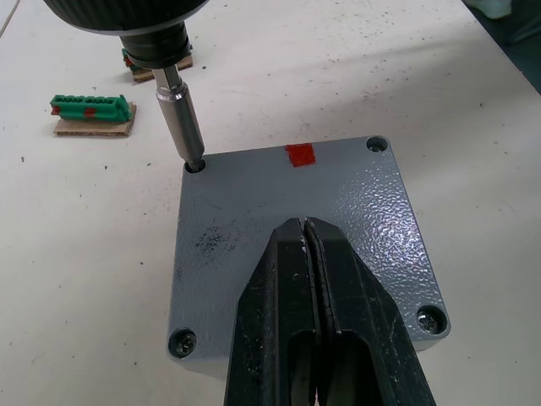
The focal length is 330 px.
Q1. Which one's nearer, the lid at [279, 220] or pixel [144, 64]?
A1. pixel [144, 64]

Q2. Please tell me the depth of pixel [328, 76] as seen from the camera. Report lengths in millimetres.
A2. about 230 millimetres

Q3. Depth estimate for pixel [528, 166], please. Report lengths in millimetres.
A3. about 179 millimetres

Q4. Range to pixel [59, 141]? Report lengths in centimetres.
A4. about 21 centimetres

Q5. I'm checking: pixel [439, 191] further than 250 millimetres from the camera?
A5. no

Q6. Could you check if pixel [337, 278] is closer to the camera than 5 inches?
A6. yes

